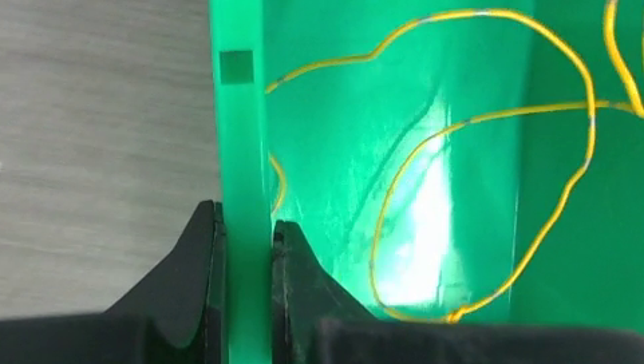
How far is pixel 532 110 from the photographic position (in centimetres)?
19.5

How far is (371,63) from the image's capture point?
0.191 metres

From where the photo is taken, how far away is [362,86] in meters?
0.192

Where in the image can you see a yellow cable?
[494,115]

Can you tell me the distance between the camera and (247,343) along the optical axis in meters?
0.126

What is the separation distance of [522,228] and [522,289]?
22mm

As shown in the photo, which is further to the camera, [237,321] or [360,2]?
[360,2]

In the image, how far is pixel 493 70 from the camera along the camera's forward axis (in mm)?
198

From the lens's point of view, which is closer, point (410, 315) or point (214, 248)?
point (214, 248)

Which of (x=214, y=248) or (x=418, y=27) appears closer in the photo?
(x=214, y=248)

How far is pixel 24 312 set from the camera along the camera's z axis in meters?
0.200

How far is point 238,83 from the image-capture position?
113 millimetres

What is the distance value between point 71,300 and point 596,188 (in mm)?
174

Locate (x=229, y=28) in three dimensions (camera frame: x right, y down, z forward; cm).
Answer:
(-1.8, -3.0, 11.0)

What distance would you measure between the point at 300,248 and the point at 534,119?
0.116 metres

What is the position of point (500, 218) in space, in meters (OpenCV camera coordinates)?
(0.063, 0.013, 0.215)

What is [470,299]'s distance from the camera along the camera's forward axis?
0.725 feet

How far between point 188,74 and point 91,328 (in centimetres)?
16.0
